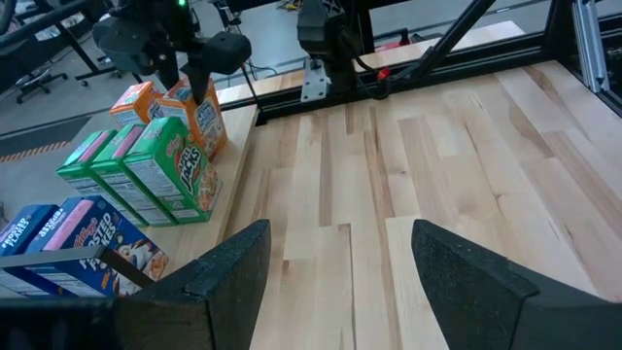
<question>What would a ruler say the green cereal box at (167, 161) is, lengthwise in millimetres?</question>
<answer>125 mm</answer>
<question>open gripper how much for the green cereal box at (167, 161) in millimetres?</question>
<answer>79 mm</answer>
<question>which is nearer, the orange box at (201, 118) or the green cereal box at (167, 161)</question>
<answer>the green cereal box</answer>
